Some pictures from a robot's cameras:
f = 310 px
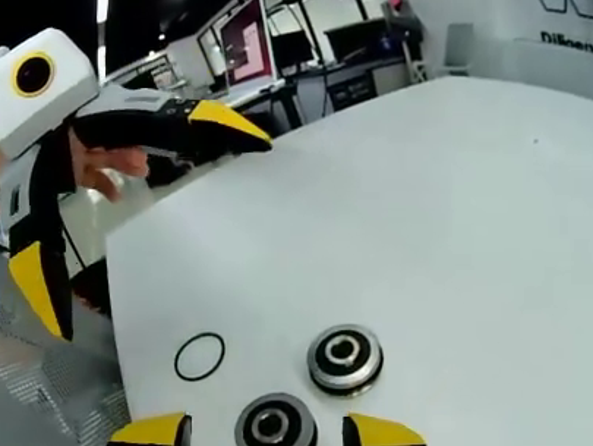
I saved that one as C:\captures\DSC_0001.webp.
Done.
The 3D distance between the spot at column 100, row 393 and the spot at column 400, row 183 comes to 0.374 m.
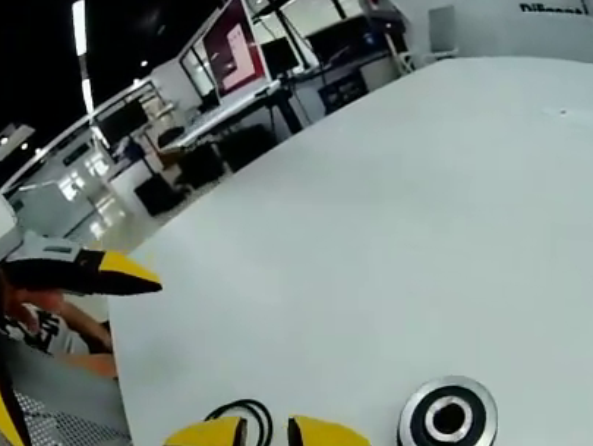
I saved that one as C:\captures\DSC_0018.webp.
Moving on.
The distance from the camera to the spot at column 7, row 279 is 0.157 m.
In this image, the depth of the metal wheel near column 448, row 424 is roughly 0.088 m.
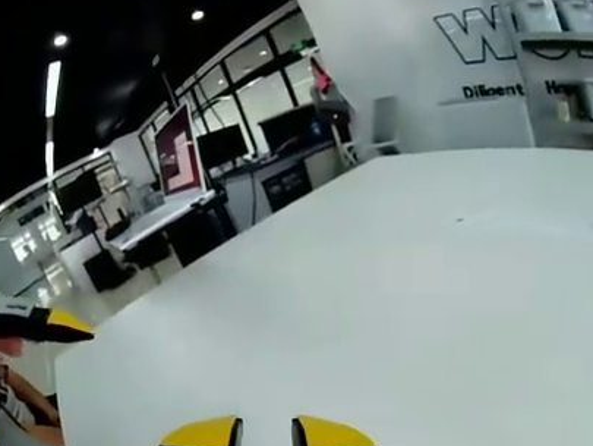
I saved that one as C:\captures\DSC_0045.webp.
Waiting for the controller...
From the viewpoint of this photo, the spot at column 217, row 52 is 3.639 m away.
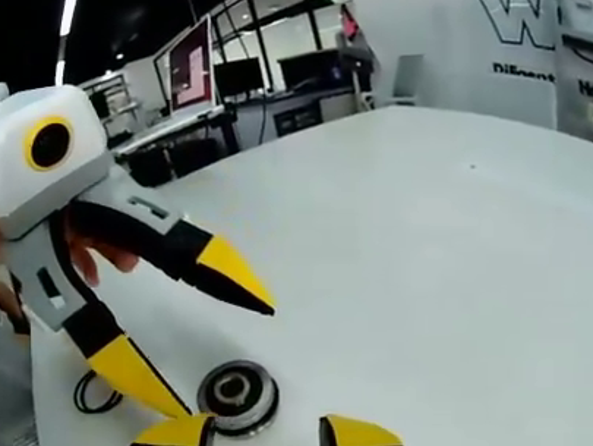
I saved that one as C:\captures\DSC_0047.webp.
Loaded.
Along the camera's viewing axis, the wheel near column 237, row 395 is 0.134 m out.
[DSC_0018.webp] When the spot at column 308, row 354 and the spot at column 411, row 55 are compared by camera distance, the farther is the spot at column 411, row 55.
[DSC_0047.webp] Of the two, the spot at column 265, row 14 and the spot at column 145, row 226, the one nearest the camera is the spot at column 145, row 226.
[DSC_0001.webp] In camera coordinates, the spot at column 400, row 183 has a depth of 0.346 m.
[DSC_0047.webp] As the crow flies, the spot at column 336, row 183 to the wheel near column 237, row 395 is 0.328 m.
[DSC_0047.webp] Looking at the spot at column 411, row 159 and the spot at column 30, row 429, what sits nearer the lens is the spot at column 30, row 429.
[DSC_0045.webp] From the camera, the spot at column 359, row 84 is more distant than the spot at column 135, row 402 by 2.106 m.
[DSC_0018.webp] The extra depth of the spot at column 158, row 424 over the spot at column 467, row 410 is 0.067 m.
